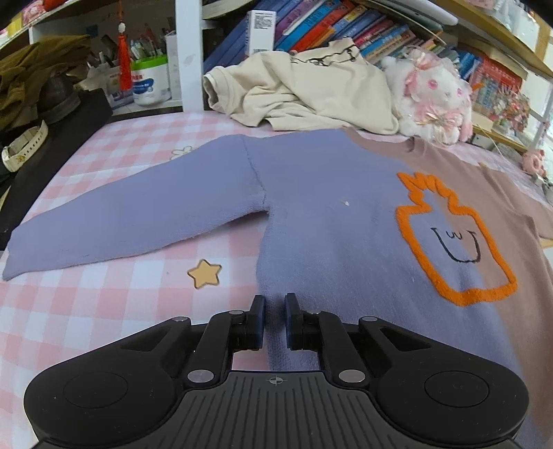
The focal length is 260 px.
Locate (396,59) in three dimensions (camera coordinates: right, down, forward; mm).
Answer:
(221, -332, 353)

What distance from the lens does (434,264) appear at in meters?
0.194

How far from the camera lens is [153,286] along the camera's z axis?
173 millimetres

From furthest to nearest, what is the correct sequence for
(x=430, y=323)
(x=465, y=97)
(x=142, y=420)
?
1. (x=465, y=97)
2. (x=430, y=323)
3. (x=142, y=420)

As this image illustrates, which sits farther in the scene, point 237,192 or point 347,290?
point 237,192

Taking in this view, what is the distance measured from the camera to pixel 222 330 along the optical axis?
0.281 feet

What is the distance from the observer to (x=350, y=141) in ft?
1.049

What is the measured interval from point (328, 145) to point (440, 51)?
1.443 feet

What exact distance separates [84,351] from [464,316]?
285 mm

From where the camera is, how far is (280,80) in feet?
1.164

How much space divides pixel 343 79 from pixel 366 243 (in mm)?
325

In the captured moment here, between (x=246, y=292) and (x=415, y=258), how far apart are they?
0.465 ft

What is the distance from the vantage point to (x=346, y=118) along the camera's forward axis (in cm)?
37.2

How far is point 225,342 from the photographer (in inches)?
3.07

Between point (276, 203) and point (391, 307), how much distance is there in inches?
5.04

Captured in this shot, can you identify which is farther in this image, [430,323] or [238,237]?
[238,237]

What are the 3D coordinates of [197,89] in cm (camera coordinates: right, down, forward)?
(-13.5, -25.3, 37.1)

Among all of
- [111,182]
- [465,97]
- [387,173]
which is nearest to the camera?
[111,182]

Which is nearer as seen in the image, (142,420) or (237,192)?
(142,420)

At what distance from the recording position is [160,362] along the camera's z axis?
0.063 m

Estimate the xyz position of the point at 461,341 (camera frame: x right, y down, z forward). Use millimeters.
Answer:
(139, 77, 146)

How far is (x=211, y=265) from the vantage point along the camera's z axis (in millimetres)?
190

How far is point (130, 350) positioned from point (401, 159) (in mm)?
357
